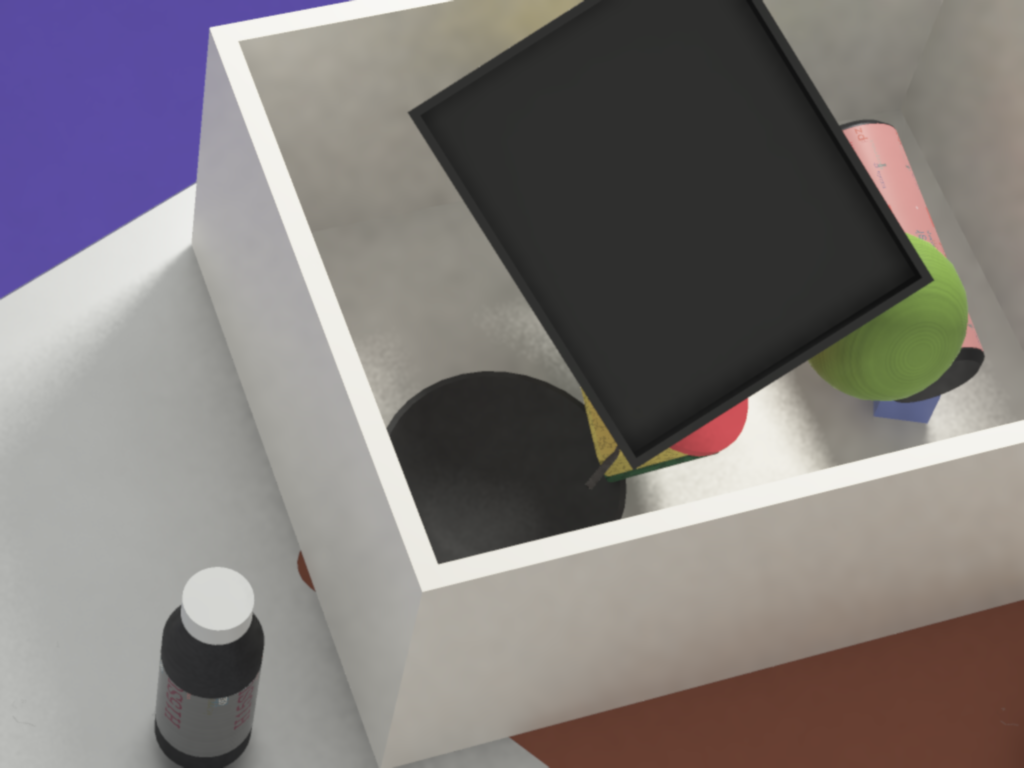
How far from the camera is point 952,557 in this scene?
1.39m

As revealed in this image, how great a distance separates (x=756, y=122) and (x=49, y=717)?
41.3 cm

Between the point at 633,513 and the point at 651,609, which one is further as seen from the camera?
the point at 633,513

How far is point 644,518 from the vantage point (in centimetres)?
125.8

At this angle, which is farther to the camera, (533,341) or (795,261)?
(533,341)

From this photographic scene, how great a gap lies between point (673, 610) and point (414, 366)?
0.22m

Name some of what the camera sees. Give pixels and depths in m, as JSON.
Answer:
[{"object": "bowl", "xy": [500, 463], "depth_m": 1.454}, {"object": "bottle", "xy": [209, 671], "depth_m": 1.278}]

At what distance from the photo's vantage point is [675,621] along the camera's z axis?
133.9 cm

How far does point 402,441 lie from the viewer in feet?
4.70

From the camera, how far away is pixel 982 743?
1417 millimetres

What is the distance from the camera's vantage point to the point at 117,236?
59.18 inches

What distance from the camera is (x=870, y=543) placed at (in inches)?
52.77

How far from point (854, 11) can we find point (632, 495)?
10.75 inches

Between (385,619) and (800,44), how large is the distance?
41.0cm

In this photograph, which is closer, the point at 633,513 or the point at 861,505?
the point at 861,505

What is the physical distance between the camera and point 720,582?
1.32 m

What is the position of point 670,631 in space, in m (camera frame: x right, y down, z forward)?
(0.071, 0.110, 1.346)

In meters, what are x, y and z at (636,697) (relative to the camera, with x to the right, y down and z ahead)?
(0.058, 0.145, 1.398)
